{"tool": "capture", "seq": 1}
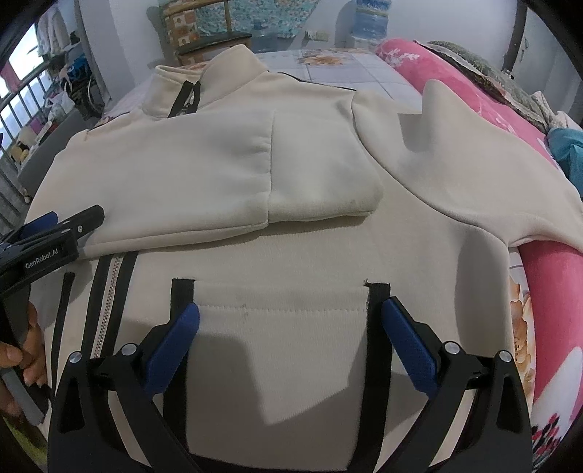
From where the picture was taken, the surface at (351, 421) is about 3.2 inches away.
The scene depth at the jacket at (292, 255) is 5.0 inches.
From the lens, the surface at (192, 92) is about 8.7 inches away.
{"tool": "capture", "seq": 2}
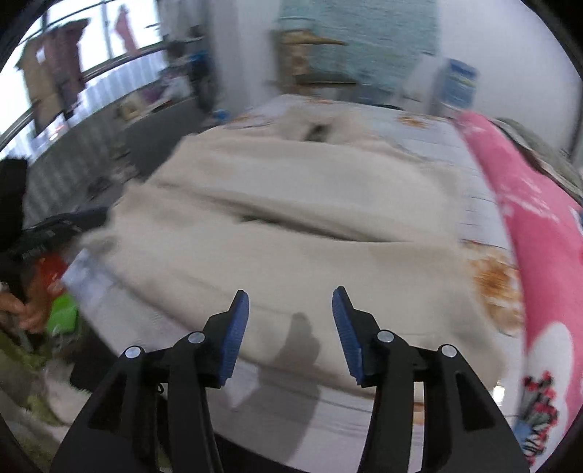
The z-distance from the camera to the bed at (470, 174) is 10.7 inches.
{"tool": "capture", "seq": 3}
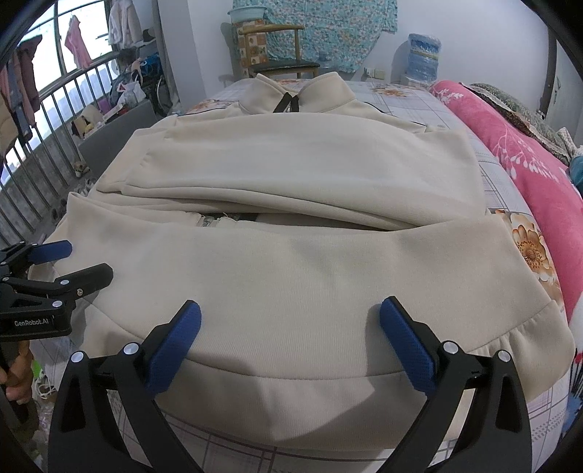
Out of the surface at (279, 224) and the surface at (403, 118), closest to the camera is the surface at (279, 224).
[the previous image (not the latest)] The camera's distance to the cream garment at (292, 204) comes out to 8.8 inches.
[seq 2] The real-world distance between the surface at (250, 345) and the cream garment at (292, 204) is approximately 5.4 inches.
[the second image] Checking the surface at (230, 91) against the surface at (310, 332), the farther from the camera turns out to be the surface at (230, 91).
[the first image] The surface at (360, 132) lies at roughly 6.7 inches from the camera.
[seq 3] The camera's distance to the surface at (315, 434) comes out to 3.1 inches.
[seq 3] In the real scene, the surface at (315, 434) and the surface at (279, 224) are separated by 5.3 inches, point to point.
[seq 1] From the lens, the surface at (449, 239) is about 4.5 inches away.
